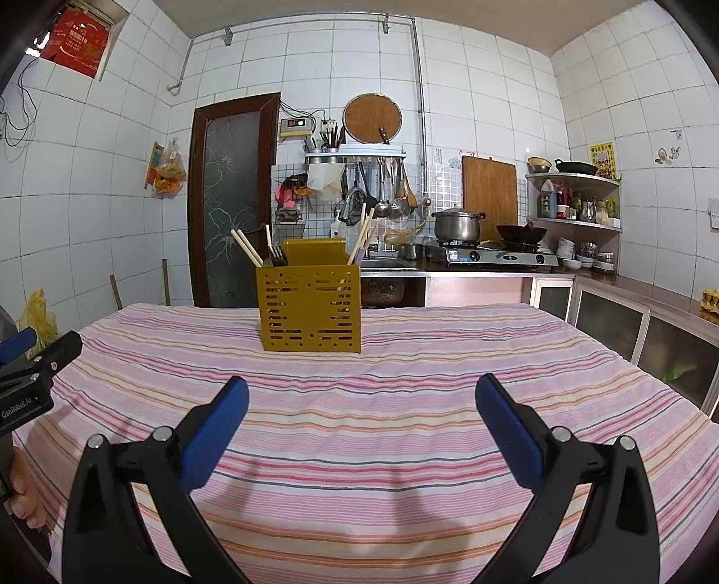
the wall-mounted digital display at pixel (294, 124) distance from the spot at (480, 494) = 1.86 meters.
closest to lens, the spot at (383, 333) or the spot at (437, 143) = The spot at (383, 333).
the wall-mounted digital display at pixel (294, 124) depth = 1.47 meters.
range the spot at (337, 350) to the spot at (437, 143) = 1.66 meters.
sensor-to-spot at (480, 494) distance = 0.15 meters.
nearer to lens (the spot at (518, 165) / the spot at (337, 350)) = The spot at (337, 350).
